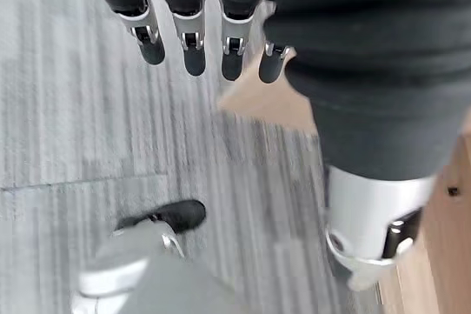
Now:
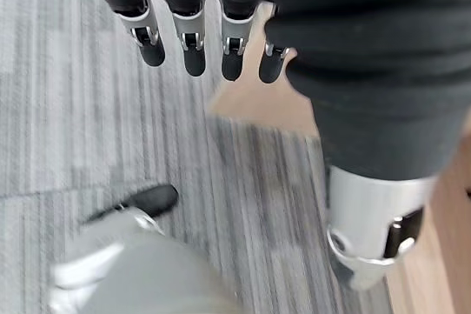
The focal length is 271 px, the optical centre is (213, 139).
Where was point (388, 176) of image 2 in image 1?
on the gripper
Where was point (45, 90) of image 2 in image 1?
[53, 80]
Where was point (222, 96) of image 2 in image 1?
[237, 94]
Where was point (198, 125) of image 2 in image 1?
[206, 119]
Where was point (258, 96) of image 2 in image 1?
[273, 97]
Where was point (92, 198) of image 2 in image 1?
[105, 191]
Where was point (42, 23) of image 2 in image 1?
[47, 7]
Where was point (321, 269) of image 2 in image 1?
[318, 257]
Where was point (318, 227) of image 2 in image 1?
[317, 221]
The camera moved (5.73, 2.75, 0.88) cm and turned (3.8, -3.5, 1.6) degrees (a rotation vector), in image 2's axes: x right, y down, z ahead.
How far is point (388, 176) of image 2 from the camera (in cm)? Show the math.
In image 1: it moves with the camera, so can't triangulate
Depth by eye ≈ 6.4 cm
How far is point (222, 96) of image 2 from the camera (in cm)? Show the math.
In image 1: (237, 94)
Lens distortion: small
Without the rotation = (237, 94) rotated by (-3.8, 3.5, -1.6) degrees = (252, 111)
Disparity in x = 252 - 222 = 30 px
Pixels from centre = 252 - 213 = 39 px
Depth = (focal length × move right - pixels from centre × move ahead) / disparity = (271 × 5.73 - 39 × 0.88) / 30 = (1552.83 - 34.32) / 30 = 1518.51 / 30 = 50.6 cm
